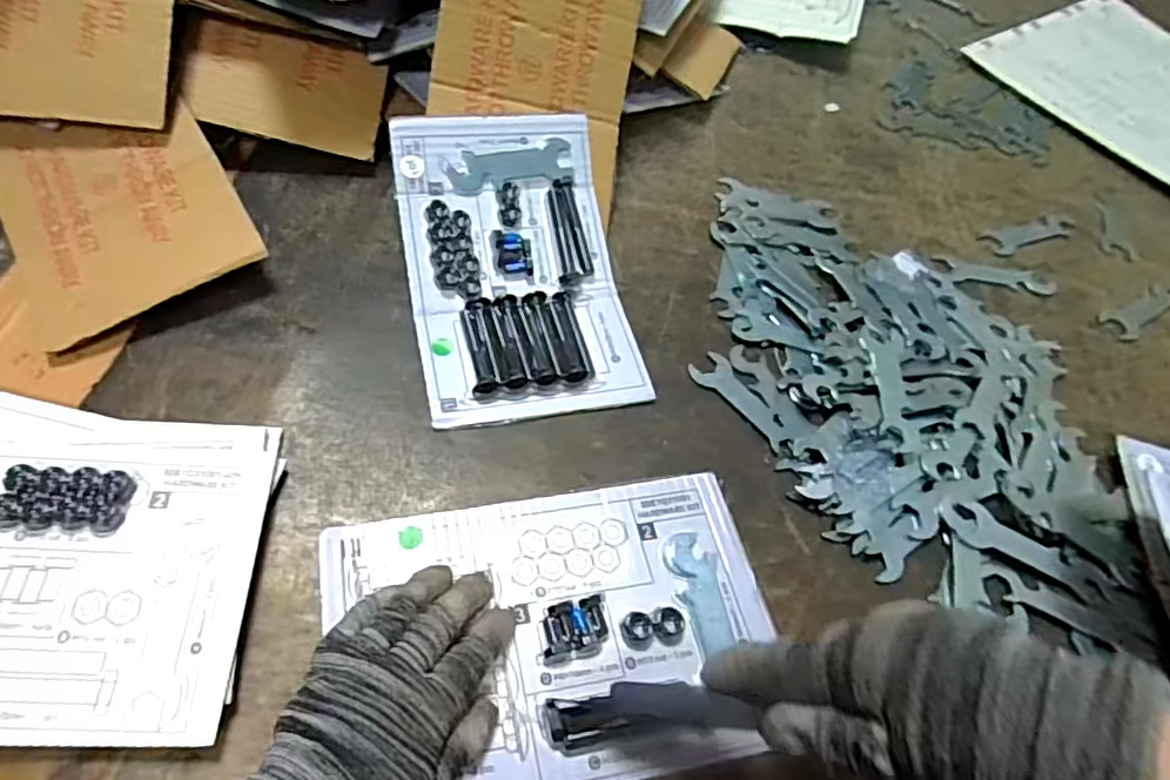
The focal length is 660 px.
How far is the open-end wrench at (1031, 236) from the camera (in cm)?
56.0
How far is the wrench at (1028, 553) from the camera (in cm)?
39.4
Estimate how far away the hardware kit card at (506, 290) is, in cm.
46.0
